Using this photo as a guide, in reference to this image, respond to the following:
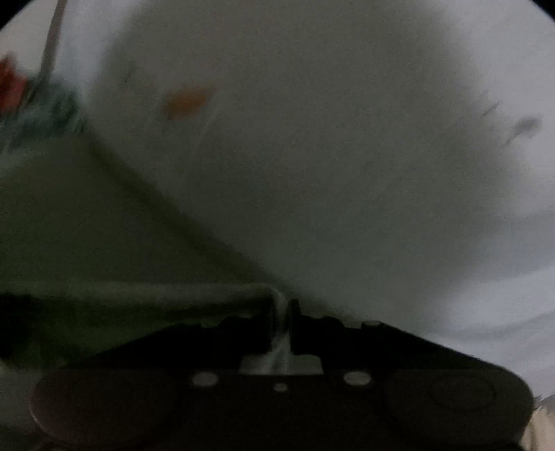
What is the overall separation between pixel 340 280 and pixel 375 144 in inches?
5.17

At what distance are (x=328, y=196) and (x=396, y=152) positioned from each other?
67 mm

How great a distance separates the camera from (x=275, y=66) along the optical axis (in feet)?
0.57

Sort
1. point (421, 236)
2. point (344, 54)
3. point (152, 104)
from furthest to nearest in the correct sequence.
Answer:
point (152, 104) > point (421, 236) > point (344, 54)

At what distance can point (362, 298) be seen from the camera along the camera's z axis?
243 mm

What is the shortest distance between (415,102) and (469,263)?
0.466 feet

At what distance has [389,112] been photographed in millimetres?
158

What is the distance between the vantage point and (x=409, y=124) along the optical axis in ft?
0.51

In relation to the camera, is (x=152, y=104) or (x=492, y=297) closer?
(x=492, y=297)

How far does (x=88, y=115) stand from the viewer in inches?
11.44

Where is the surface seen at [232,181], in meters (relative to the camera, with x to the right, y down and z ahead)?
(-0.049, -0.057, 0.238)

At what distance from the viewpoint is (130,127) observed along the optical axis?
0.26 meters

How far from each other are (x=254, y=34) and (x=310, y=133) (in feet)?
0.34

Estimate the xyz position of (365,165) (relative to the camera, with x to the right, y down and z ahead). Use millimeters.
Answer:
(62, -58, 183)

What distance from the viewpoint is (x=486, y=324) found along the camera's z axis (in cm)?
19.6

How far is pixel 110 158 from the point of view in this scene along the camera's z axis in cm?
27.8

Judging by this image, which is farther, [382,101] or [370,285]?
[370,285]

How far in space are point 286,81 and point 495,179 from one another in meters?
0.18

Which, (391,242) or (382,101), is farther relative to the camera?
(391,242)

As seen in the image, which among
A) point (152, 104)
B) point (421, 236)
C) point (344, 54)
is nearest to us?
point (344, 54)

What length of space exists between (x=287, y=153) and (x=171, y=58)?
17.1 centimetres

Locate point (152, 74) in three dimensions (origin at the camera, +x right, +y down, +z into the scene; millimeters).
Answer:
(-147, -188, 217)

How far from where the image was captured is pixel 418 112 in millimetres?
150
